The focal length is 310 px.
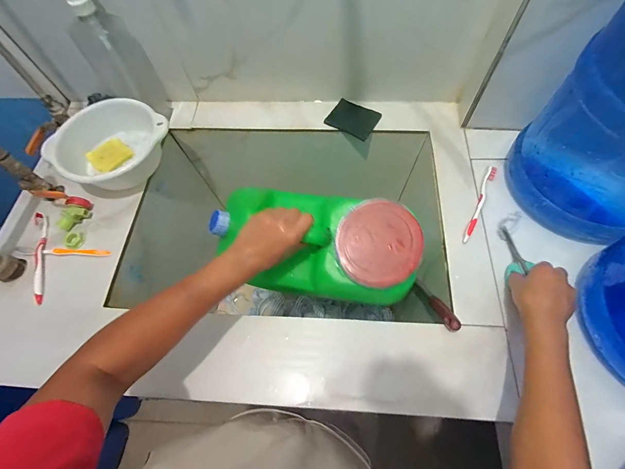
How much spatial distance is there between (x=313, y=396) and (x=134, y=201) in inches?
19.62

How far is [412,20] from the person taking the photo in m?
0.55

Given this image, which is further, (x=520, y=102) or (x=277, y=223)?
(x=520, y=102)

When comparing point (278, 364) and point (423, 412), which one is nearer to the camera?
point (423, 412)

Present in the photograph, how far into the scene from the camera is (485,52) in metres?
0.58

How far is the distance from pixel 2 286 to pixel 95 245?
0.16m

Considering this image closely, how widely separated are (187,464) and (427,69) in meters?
0.71

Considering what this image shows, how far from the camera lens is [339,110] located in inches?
27.54

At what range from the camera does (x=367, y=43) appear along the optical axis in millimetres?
590

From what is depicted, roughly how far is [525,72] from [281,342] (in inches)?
24.85

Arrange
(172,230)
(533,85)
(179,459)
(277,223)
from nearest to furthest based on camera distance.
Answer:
(179,459)
(277,223)
(533,85)
(172,230)

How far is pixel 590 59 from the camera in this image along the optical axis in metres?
0.41

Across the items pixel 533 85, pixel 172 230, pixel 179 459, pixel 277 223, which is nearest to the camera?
pixel 179 459

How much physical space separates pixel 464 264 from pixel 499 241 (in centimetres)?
7.6

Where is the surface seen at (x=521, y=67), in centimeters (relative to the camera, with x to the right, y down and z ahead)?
(36.9, -29.4, 55.0)

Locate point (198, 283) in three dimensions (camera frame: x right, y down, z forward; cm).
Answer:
(-14.6, 6.2, 39.9)

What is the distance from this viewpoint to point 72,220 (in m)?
0.60

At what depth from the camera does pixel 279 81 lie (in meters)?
0.69

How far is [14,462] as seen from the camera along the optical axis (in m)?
0.22

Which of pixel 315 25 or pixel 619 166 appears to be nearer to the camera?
pixel 619 166

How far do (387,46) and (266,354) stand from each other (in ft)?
1.95

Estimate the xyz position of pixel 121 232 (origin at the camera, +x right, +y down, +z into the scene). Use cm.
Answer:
(-36.6, -0.3, 59.7)

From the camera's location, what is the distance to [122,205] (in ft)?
2.03
